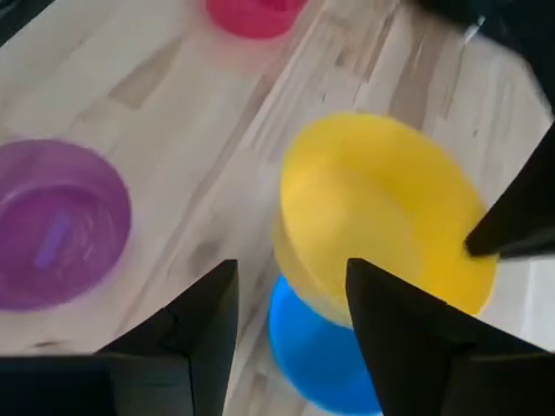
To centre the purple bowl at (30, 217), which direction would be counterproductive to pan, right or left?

Right.

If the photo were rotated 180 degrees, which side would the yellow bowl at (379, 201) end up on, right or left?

Left.

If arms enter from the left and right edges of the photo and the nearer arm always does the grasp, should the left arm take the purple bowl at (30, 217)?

Yes.

